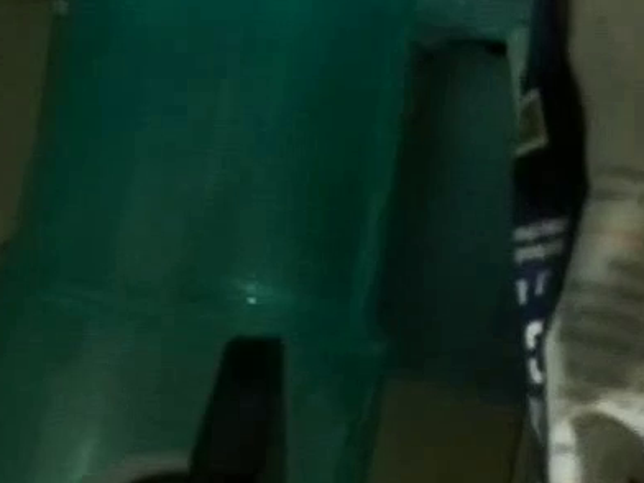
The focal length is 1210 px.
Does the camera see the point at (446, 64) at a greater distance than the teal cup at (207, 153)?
Yes
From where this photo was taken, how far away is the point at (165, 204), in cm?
~23.2 cm
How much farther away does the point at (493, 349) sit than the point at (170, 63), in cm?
~12.5 cm
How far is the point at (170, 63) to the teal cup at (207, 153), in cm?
~1.9 cm
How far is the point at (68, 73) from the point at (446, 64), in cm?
~15.3 cm
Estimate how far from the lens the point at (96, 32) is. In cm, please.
~23.7 cm
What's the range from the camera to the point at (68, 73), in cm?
~24.0 cm
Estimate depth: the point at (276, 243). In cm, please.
~23.9 cm
